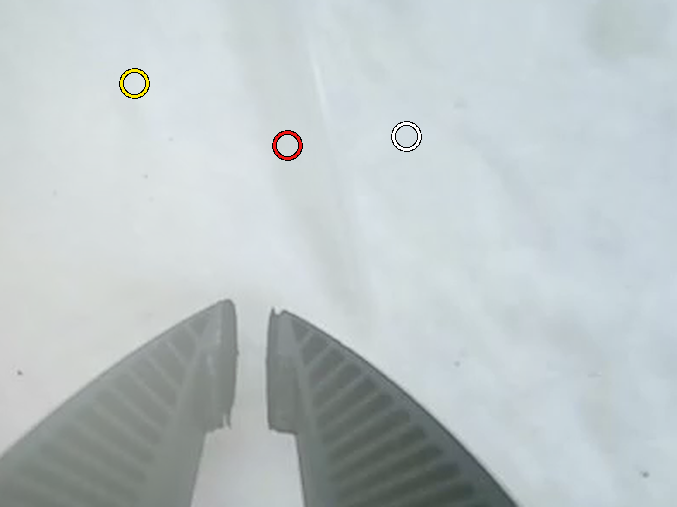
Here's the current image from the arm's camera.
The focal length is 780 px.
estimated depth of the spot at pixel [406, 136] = 13 cm
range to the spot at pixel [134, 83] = 13 cm
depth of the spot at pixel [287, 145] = 13 cm
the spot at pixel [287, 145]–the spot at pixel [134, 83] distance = 3 cm
